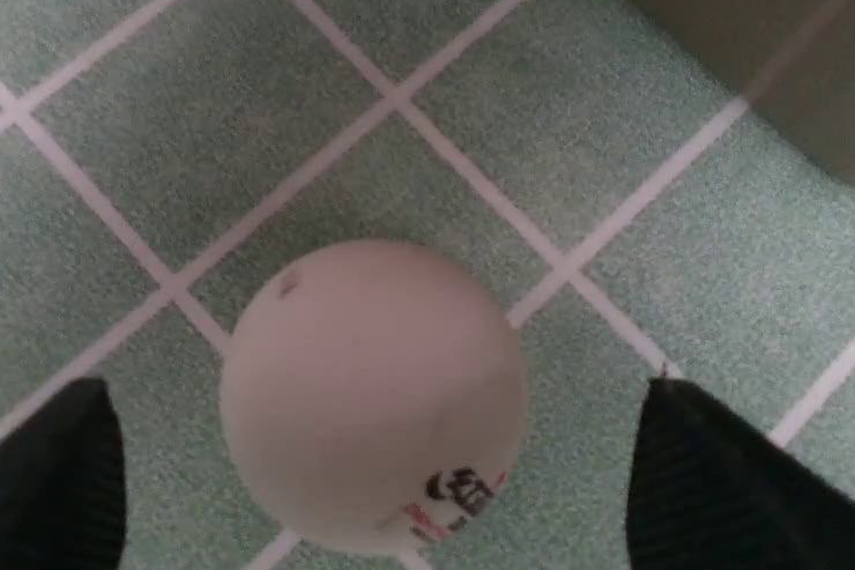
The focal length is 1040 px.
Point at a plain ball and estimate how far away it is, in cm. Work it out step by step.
Location: (374, 370)
Endpoints: (221, 397), (526, 397)
Size in the image = 526 − 221 = 305 px
Physical size ≈ 4.0 cm
Depth = focal length × physical size ÷ size in the image = 1040 × 4.0 ÷ 305 = 13.6 cm
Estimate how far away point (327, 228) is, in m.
0.174
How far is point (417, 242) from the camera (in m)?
0.173
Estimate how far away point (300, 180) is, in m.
0.176
